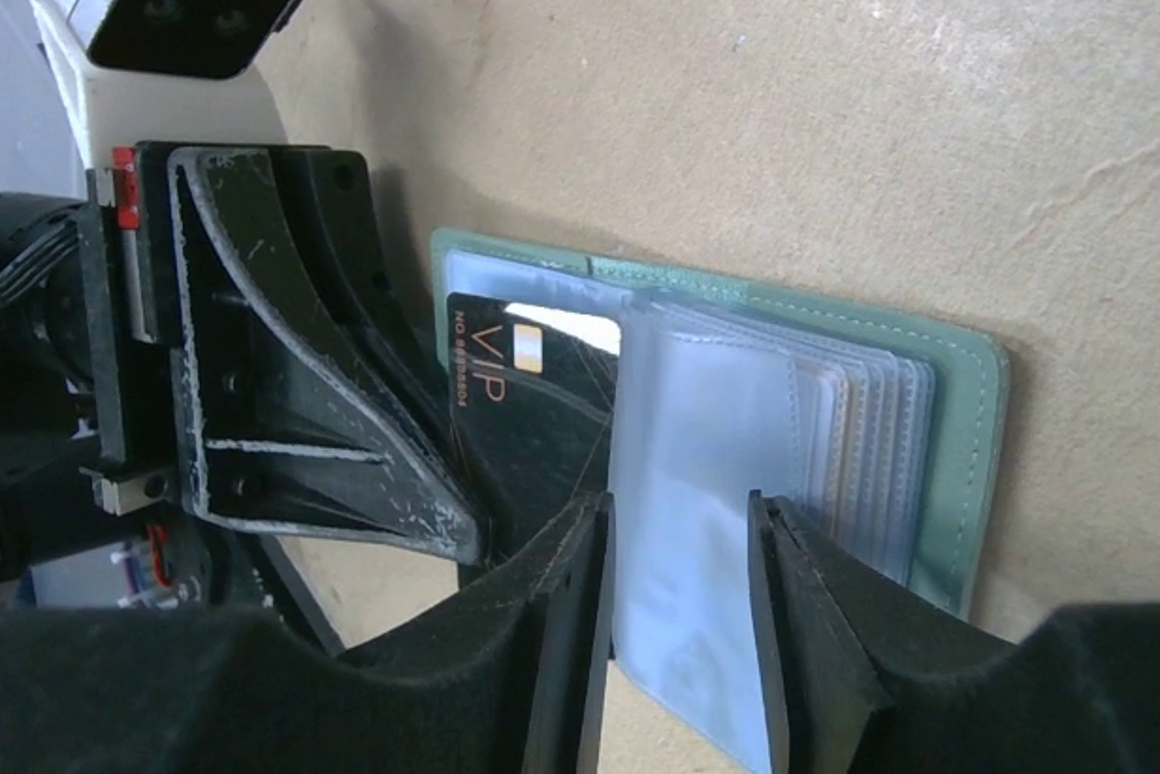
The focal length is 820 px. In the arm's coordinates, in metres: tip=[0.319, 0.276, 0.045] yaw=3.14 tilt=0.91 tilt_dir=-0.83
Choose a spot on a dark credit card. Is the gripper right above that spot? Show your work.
Dark credit card: at (531, 354)
Spot straight below the gripper: (799, 484)
Offset right in the image ≈ -0.063 m
Offset up in the image ≈ 0.024 m
Image right, in the arm's axes = (cos(yaw), sin(yaw)) = (cos(3.14), sin(3.14)) = (-1.000, 0.002)
Image up, in the arm's axes = (-sin(yaw), cos(yaw)) = (-0.002, -1.000)
Move = offset right × image right + offset up × image up = -0.063 × (-1.000, 0.002) + 0.024 × (-0.002, -1.000) = (0.063, -0.024) m
Target = tip + move = (0.319, 0.276) + (0.063, -0.024) = (0.382, 0.252) m
Length of the move = √(0.063² + (-0.024)²) = 0.067 m
Lined up (within 0.02 m)? 0.067 ≥ 0.02, so no
